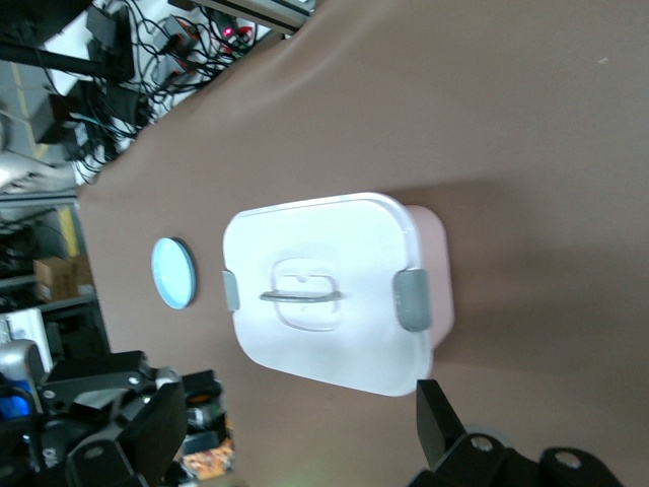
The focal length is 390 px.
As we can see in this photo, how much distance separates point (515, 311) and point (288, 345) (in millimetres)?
304

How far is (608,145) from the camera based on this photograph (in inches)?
16.19

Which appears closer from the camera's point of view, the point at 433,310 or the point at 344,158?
the point at 433,310

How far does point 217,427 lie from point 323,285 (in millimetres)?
231

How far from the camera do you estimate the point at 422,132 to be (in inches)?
21.28

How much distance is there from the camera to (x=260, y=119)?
739mm

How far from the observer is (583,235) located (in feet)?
1.436

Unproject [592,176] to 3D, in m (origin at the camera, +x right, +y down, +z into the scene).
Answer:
(0.290, -0.075, 0.424)

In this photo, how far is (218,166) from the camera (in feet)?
2.770

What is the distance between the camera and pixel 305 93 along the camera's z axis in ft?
2.172

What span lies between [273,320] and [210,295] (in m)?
0.425

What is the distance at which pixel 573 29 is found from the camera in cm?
41.6

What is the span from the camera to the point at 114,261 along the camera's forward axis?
4.177ft

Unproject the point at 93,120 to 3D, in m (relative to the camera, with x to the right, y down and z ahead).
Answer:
(-0.662, -0.355, 1.105)

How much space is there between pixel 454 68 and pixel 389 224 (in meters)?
0.242

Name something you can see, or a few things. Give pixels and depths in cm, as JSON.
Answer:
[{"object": "switch", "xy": [206, 459], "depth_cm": 29.6}]

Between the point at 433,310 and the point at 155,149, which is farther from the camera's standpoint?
the point at 155,149

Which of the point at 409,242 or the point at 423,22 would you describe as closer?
the point at 409,242
